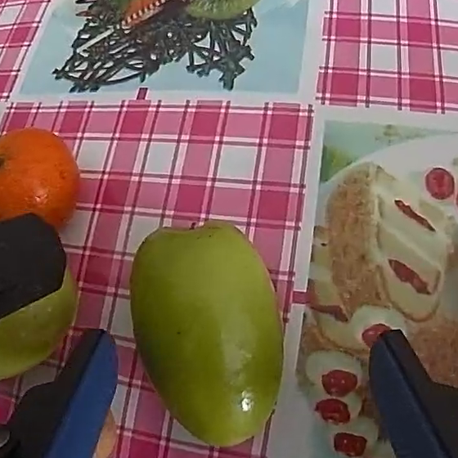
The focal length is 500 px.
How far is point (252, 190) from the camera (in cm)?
15.4
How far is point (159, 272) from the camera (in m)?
0.12
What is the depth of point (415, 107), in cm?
15.3
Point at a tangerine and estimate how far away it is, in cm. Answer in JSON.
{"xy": [25, 170], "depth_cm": 14.0}
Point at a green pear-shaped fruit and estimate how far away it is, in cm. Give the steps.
Position in the image: (207, 325)
Edge pixels: (187, 228), (231, 445)
Size in the image = sqrt((231 - 187)^2 + (445 - 228)^2) = 221 px
Physical size ≈ 5.3 cm
Depth = focal length * physical size / size in the image = 500 * 5.3 / 221 = 12.0 cm
